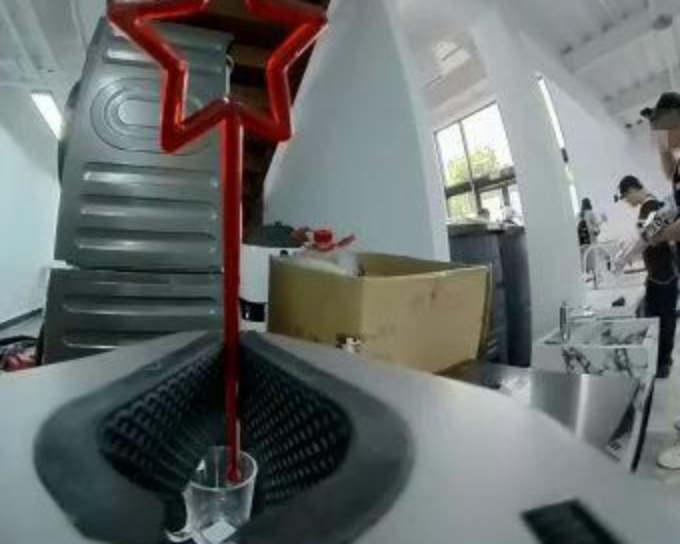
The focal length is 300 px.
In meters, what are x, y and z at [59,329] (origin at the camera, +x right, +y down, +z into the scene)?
(-0.690, 0.201, 0.579)

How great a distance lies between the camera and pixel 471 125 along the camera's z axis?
4.662m

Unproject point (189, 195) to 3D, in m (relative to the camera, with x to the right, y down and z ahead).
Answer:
(-0.420, -0.206, 0.758)

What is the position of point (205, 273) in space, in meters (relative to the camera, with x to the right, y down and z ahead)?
(-0.372, 0.016, 0.803)

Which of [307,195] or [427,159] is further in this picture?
[307,195]

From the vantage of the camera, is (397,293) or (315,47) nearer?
(397,293)

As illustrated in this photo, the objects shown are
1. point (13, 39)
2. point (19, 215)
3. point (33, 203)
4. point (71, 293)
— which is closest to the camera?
point (71, 293)

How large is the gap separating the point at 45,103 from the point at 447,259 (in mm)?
3298

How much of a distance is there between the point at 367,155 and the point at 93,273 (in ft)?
4.365

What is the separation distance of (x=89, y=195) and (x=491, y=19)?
2446 mm

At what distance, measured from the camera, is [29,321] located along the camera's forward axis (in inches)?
106.32

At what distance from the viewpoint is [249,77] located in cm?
163.6

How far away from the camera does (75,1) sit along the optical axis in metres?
0.791

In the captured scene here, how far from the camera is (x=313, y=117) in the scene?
6.064 feet

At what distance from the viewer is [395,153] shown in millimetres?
1354

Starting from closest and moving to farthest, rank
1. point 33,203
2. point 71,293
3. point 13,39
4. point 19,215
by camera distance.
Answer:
point 71,293
point 13,39
point 19,215
point 33,203

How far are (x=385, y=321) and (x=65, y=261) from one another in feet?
2.752

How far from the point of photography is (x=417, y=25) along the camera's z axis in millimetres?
2022

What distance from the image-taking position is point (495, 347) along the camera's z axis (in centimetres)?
169.5

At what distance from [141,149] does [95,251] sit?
32.1 cm

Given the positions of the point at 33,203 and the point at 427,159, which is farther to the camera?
the point at 33,203

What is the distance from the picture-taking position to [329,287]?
0.839 m

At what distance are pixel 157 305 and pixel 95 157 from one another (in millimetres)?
455
